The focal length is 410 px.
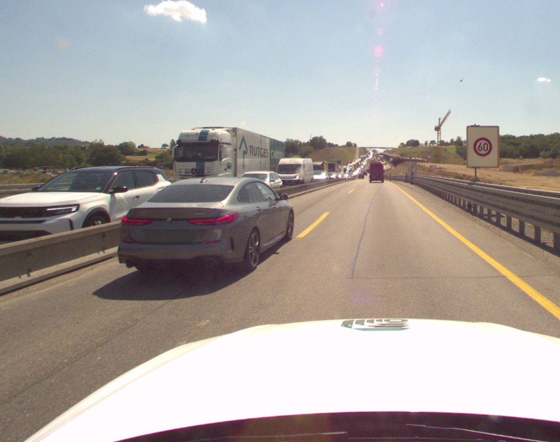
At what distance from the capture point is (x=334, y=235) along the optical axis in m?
9.51

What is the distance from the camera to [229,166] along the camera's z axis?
2429cm

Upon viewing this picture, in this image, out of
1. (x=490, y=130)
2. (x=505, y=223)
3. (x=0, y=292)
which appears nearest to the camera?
(x=0, y=292)

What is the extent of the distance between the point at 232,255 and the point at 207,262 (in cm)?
59

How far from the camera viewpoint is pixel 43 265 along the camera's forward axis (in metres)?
6.72

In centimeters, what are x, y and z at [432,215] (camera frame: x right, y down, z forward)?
(509, -13, 1299)

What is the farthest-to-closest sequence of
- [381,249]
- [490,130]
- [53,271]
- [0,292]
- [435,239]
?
[490,130], [435,239], [381,249], [53,271], [0,292]

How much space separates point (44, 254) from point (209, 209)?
2.76 meters

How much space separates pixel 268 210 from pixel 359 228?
3.82 metres

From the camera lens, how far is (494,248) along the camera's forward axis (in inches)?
284

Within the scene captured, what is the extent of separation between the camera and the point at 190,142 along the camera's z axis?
2308 cm

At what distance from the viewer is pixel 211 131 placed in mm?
23416

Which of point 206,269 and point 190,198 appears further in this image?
point 190,198

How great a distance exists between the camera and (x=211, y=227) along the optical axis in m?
5.20

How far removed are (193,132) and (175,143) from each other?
3.87 ft

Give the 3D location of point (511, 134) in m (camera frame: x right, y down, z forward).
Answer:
(8.78, -3.16, 13.84)

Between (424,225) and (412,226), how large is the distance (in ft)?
1.78

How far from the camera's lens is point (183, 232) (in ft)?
16.4

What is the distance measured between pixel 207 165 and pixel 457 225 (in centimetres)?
1526

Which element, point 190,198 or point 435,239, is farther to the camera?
point 435,239

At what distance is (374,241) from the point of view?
8.59m

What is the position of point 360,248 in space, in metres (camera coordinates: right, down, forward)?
(1.60, 0.54, 7.95)

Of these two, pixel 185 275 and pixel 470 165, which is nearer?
pixel 185 275
